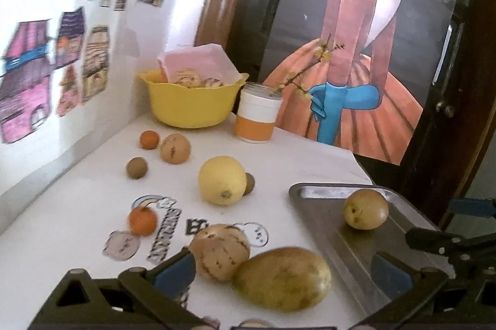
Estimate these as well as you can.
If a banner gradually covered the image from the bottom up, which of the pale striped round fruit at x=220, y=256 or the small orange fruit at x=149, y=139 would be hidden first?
The pale striped round fruit
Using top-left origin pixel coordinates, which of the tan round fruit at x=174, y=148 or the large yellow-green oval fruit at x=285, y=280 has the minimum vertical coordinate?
The tan round fruit
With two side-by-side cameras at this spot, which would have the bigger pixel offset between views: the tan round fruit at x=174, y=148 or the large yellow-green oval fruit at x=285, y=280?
The large yellow-green oval fruit
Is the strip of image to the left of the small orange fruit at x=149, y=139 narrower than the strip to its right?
Yes
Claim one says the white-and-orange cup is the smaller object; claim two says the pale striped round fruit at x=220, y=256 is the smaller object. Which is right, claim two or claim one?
Claim two
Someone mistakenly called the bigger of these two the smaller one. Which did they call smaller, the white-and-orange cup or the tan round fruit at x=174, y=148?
The white-and-orange cup
